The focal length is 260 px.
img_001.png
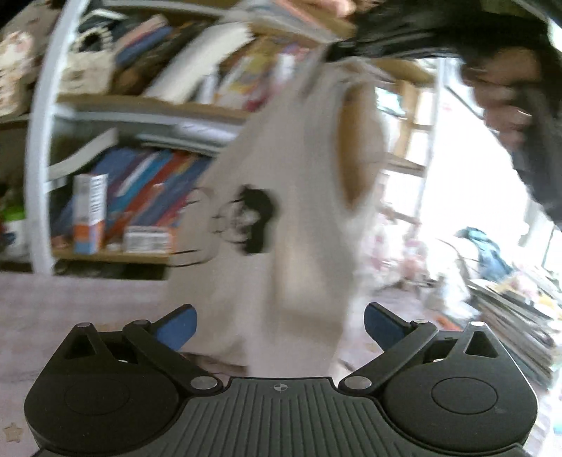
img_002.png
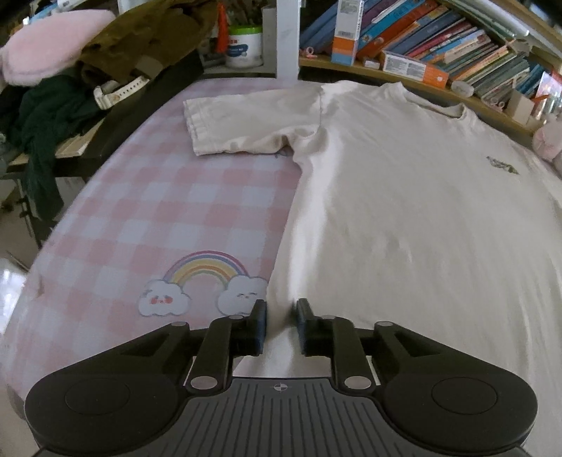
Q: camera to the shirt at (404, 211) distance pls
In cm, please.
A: ~22.7 cm
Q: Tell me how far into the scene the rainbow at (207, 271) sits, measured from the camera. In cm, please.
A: ~18.6 cm
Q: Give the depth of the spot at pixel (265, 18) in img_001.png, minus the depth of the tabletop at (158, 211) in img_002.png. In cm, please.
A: 16.6 cm
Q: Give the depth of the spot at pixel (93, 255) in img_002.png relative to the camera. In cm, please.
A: ~19.0 cm
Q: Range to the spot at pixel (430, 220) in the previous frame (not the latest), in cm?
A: ~122.5 cm
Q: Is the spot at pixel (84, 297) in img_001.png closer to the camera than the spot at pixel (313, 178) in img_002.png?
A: no
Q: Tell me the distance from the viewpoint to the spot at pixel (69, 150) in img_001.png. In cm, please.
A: ~43.2 cm
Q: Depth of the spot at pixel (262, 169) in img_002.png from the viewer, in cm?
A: ~25.7 cm
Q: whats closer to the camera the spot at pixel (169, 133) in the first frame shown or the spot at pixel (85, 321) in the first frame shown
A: the spot at pixel (85, 321) in the first frame shown
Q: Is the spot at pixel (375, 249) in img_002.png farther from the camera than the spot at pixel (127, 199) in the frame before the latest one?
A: no
